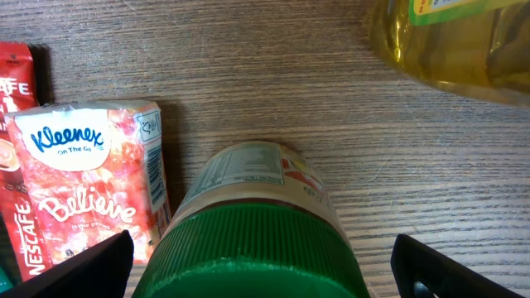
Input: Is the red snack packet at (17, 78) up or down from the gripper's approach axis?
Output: It's up in the gripper's frame.
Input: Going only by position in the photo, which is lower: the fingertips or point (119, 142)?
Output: The fingertips are lower in the photo.
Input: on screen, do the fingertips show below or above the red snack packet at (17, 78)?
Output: The fingertips appear below the red snack packet at (17, 78) in the photo.
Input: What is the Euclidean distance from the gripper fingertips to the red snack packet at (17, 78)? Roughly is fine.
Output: My estimate: 5 inches.
